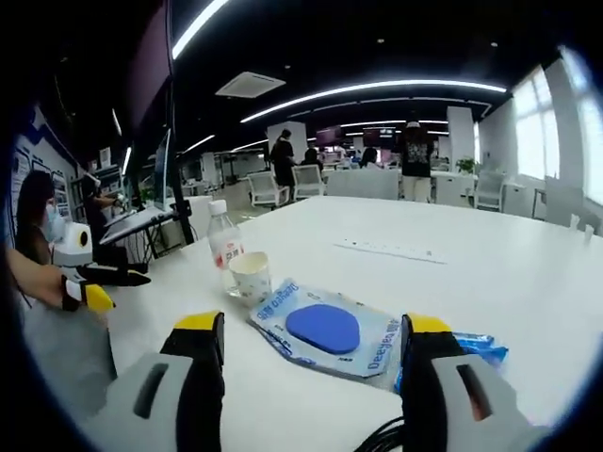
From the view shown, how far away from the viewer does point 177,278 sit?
410mm

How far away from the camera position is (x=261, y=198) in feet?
10.535

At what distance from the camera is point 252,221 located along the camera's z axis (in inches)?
32.38

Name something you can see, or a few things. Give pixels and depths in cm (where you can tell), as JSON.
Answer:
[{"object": "white power strip", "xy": [387, 250], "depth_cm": 46.8}, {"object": "disc packet", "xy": [325, 330], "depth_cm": 24.2}, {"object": "table", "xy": [528, 273]}, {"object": "small blue packet", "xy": [476, 348]}]

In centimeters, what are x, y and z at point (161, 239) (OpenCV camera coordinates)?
(-196.0, 13.5, 207.9)

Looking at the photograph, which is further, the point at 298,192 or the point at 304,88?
the point at 304,88

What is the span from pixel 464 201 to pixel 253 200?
3383 mm

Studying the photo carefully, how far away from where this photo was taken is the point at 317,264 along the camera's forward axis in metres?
0.441

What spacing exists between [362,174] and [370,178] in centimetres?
5.8

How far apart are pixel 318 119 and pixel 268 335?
612.6 centimetres

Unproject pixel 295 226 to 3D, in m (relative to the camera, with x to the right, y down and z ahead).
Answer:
(-0.053, -0.010, 0.707)

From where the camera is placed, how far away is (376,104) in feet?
14.385

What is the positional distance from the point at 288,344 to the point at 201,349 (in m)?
0.188

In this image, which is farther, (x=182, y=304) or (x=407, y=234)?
(x=407, y=234)

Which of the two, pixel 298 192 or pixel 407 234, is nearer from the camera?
pixel 407 234

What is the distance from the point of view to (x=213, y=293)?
35.2 cm

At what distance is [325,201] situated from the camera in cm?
106.4

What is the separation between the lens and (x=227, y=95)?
274.3 cm
